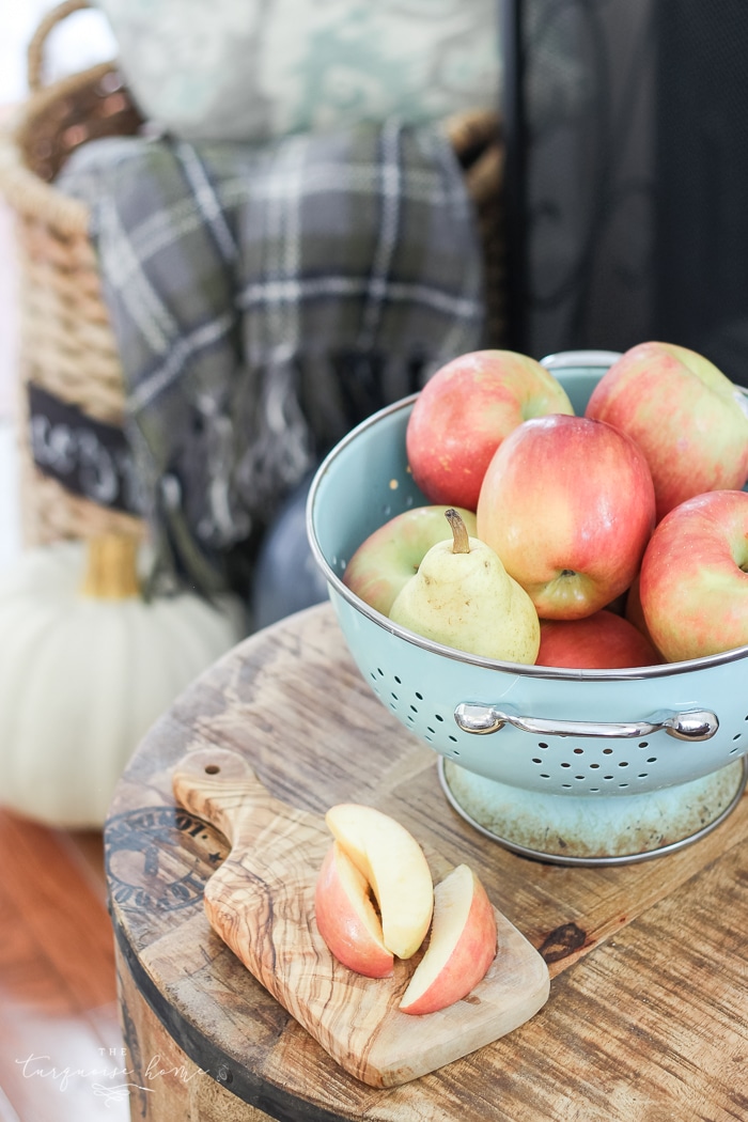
Operator: Depth estimate for the cut apple wedge located at (453, 945), please. Report lengths in centimeters.
Robot: 69.8 cm
Operator: closest to cam between the plaid throw blanket located at (269, 312) and the yellow-green pear located at (469, 601)?
Robot: The yellow-green pear
Operator: Camera distance of the apple slice located at (388, 872) (centimeters)?
Robot: 72.1 cm
